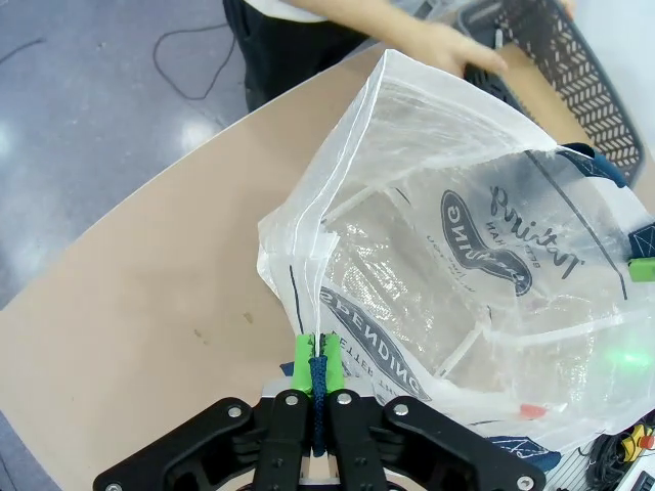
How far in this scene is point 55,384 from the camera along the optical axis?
0.342 meters

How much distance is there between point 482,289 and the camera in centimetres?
37.0

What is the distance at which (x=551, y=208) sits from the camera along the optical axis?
242 mm

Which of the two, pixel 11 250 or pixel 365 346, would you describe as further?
pixel 11 250

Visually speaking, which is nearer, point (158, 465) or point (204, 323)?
point (158, 465)

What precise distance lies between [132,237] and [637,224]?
47.6 cm

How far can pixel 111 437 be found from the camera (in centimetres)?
35.1

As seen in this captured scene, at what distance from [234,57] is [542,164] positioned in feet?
4.467

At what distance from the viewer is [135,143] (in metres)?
1.195

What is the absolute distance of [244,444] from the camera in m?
0.093

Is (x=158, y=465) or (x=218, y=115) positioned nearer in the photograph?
(x=158, y=465)

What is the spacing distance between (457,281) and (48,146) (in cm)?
151.1

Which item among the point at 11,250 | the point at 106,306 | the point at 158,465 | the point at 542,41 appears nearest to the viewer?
the point at 158,465

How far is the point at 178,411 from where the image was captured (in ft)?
1.214

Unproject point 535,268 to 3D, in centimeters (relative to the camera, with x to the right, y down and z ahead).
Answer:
(18.8, 1.6, 30.0)

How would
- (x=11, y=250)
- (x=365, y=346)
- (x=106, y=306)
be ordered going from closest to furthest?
(x=365, y=346)
(x=106, y=306)
(x=11, y=250)

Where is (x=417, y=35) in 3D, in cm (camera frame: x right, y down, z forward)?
(9.2, -22.0, 32.9)

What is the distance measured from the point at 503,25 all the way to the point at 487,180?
0.427 meters

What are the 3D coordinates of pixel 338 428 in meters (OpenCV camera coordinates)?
(0.003, 0.047, 0.091)

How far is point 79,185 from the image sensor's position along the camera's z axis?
1.148 meters

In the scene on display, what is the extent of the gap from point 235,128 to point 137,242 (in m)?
0.171

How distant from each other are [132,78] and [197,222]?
47.58 inches

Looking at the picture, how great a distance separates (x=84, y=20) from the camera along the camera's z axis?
116.9cm
